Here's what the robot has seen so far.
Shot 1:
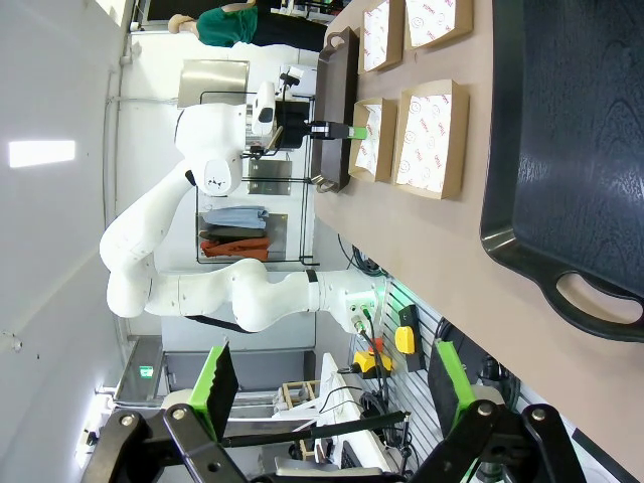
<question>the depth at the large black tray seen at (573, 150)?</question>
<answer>0.24 m</answer>
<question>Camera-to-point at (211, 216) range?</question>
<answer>4.12 m</answer>
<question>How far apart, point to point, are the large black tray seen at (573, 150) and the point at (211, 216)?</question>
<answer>4.18 m</answer>
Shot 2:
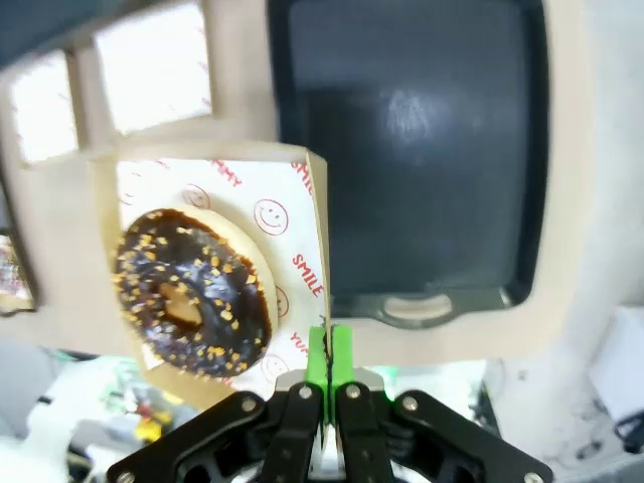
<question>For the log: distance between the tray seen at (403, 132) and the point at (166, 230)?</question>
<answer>0.29 m</answer>
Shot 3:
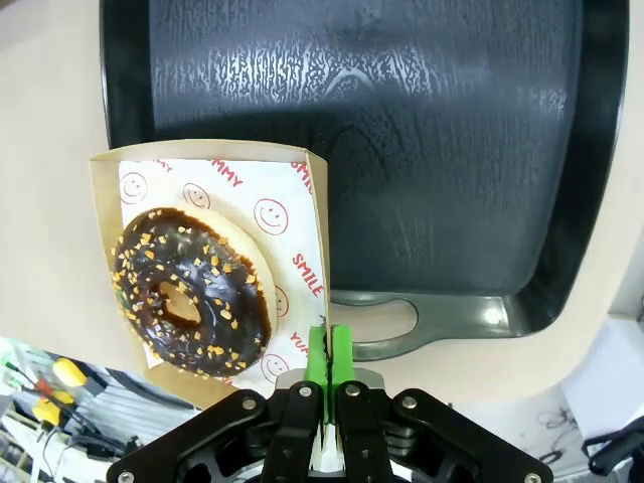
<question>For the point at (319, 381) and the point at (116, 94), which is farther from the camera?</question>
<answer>The point at (116, 94)</answer>
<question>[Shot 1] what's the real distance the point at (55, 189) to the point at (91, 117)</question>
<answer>1.01 m</answer>
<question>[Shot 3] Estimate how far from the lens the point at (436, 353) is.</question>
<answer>0.27 m</answer>
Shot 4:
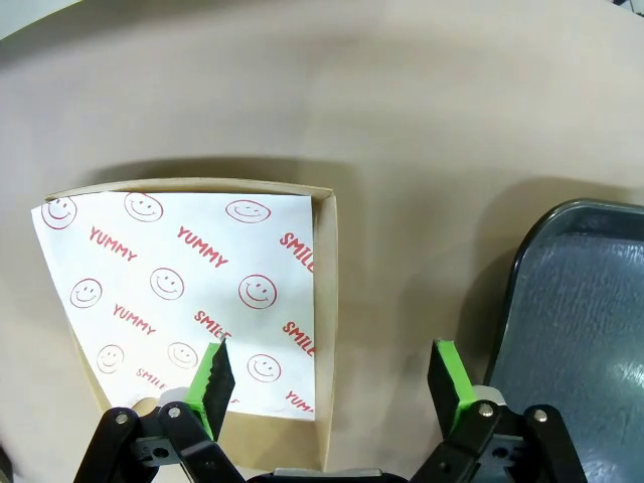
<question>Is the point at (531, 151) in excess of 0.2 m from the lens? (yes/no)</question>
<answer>No</answer>
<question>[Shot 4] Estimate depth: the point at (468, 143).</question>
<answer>0.14 m</answer>
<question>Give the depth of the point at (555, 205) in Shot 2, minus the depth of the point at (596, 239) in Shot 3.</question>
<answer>0.16 m</answer>
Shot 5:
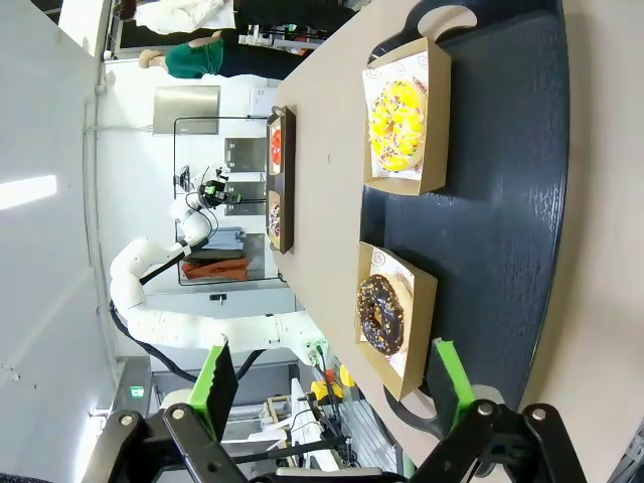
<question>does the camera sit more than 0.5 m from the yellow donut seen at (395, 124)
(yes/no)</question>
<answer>No</answer>
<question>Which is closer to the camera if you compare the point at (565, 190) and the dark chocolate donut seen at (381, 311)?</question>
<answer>The point at (565, 190)</answer>
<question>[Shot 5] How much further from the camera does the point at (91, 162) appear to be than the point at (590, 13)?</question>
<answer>3.42 m</answer>
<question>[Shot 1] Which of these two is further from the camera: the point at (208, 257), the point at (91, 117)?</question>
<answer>The point at (208, 257)</answer>
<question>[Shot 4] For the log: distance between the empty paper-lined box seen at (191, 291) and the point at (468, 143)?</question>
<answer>0.14 m</answer>
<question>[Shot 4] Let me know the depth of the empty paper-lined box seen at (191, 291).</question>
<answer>0.16 m</answer>
